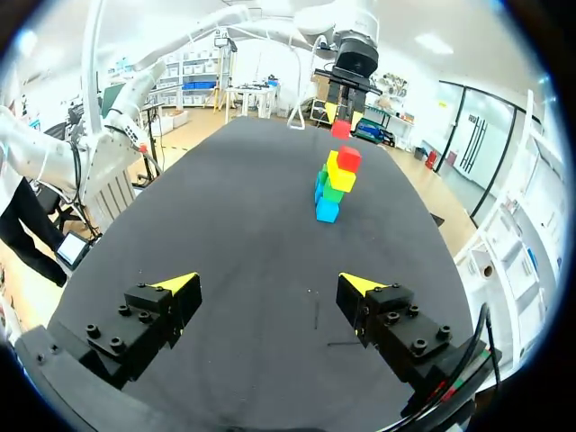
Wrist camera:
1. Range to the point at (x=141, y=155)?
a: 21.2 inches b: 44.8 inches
a
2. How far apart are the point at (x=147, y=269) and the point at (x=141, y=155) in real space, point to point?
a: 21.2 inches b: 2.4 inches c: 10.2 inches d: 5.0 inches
a
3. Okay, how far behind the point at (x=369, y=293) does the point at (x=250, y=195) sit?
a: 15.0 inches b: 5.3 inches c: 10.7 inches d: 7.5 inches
c
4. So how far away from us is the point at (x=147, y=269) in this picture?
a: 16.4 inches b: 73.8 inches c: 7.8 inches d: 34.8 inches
c
